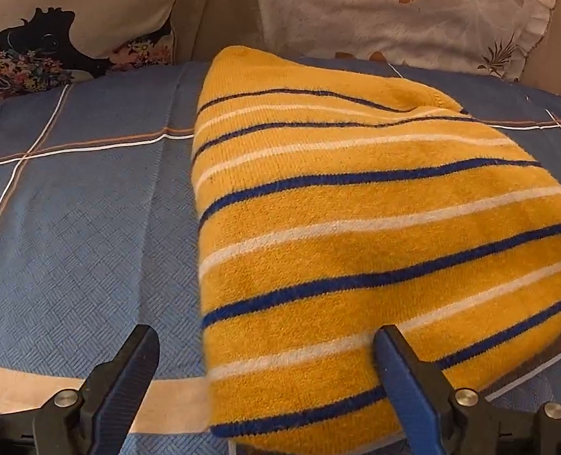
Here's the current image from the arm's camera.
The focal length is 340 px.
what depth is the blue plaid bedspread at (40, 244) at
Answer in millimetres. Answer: About 180 mm.
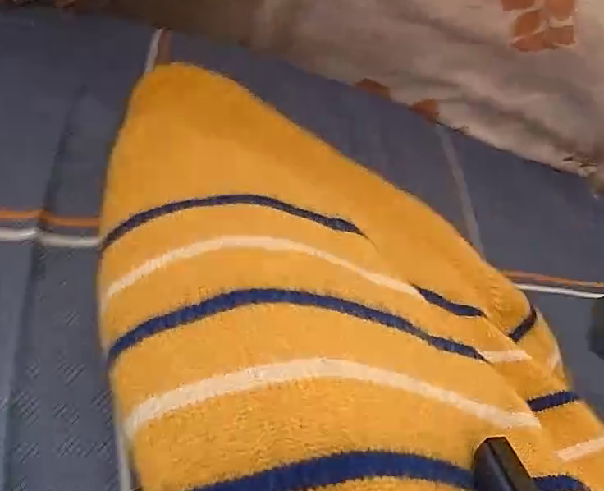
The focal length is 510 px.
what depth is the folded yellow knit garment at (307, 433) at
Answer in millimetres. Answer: About 94 mm.
